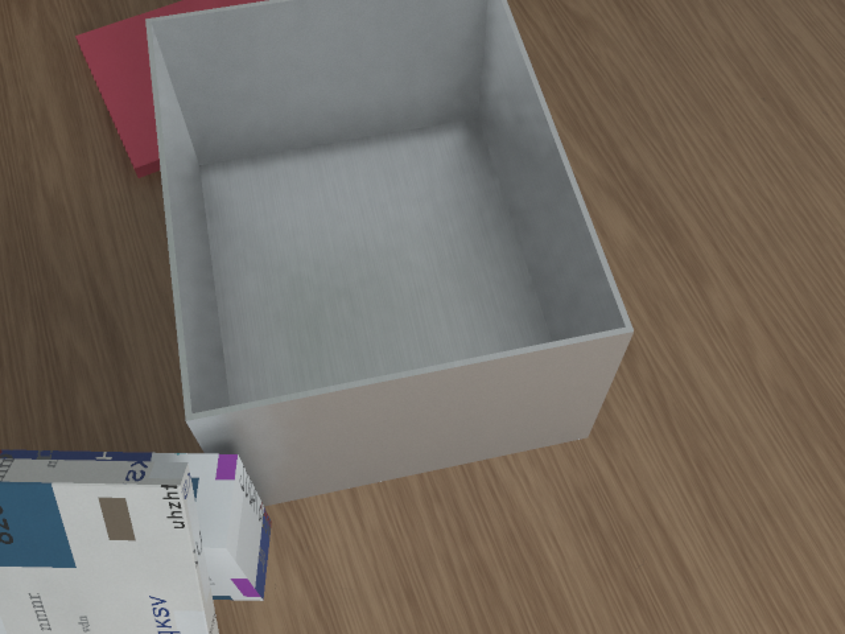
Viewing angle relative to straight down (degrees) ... 29 degrees
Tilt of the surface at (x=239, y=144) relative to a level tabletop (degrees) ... 90 degrees
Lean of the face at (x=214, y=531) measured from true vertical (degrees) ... 90 degrees
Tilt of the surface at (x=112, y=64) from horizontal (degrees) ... 0 degrees
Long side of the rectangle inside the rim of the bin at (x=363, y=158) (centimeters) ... 18.4 centimeters
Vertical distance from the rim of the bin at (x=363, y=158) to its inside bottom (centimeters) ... 9.5 centimeters
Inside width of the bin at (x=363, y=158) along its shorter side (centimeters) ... 14.8 centimeters
